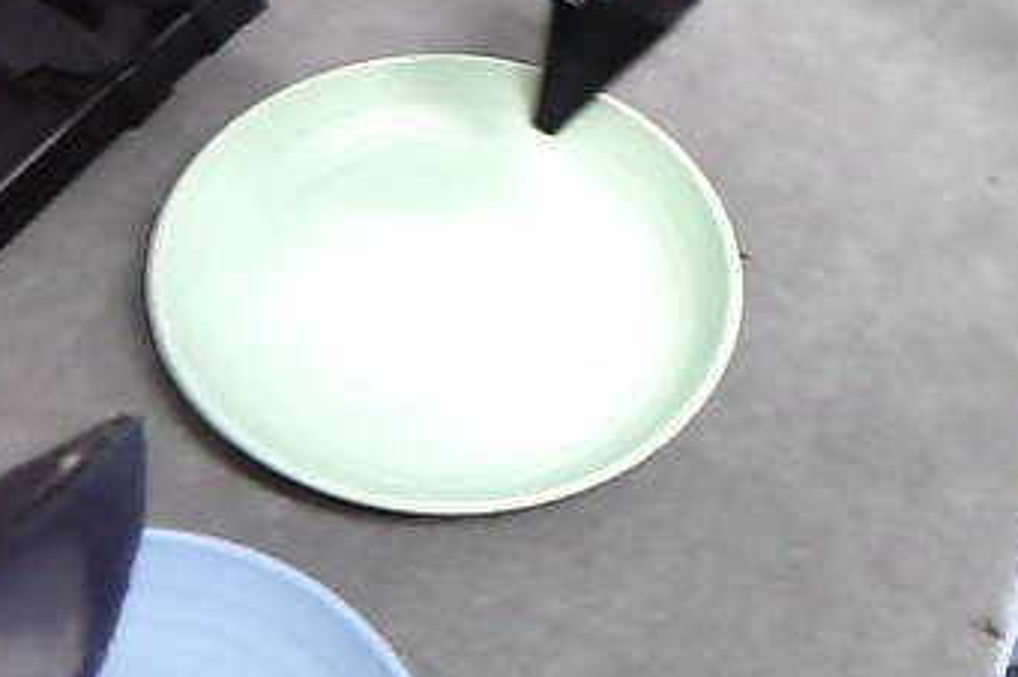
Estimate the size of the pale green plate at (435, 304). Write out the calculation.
Real size ≈ 20.7 cm
Edges: (148, 283), (741, 283)
Apparent size = 741 - 148 = 593 px
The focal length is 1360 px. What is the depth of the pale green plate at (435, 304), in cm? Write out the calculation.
Distance = focal length × real size / apparent size = 1360 × 20.7 / 593 = 47.5 cm
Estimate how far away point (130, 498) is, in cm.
12.5
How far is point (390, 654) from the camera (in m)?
0.368
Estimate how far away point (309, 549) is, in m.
0.415
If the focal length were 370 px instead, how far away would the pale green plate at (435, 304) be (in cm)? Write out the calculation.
Distance = focal length × real size / apparent size = 370 × 20.7 / 593 = 12.9 cm
